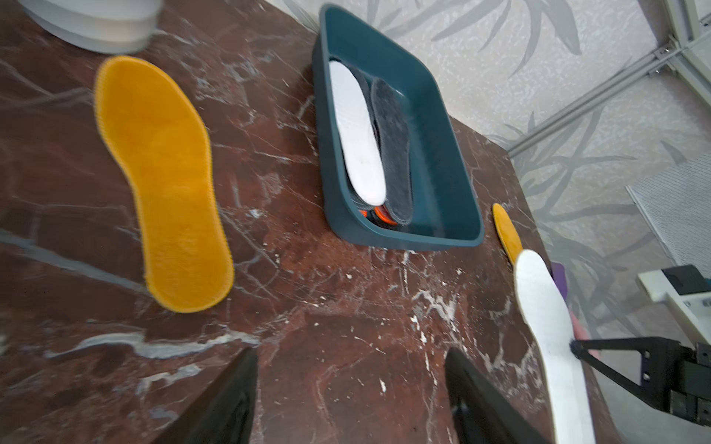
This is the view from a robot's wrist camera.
**Question:** Listing them left to right as the camera sees them, which should I name first, the grey felt insole seen at column 393, row 136 or the yellow insole seen at column 152, row 128?
**Answer:** the yellow insole

**Question:** Is the yellow insole seen at column 152, row 128 closer to the image's right edge than to its left edge?
**Answer:** no

**Question:** Suppose the lens is sharp at the distance of the grey felt insole seen at column 393, row 136. Is the yellow insole seen at column 152, row 128 blurry from being behind the focus or in front of the focus?
**Answer:** in front of the focus

